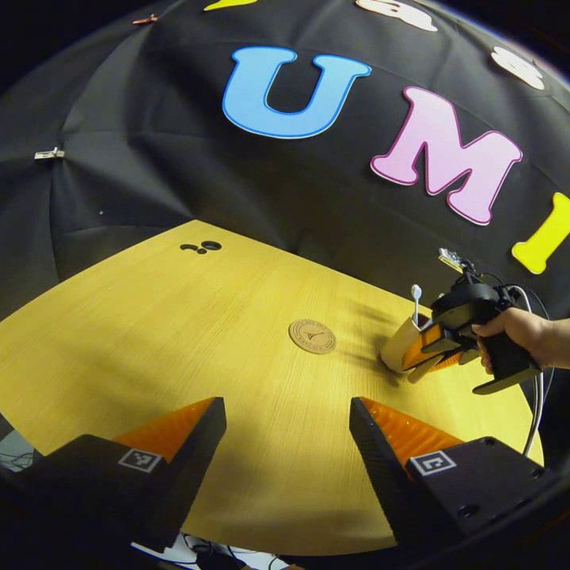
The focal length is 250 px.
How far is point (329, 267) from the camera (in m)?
0.740
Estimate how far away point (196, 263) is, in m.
0.524
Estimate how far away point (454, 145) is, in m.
0.419
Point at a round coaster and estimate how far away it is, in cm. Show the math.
Location: (311, 335)
Edge pixels: (289, 328), (335, 344)
Apparent size = sqrt((335 - 289)**2 + (344 - 328)**2) = 49 px
Physical size ~ 9.0 cm
Distance = focal length * physical size / apparent size = 250 * 9.0 / 49 = 45.9 cm
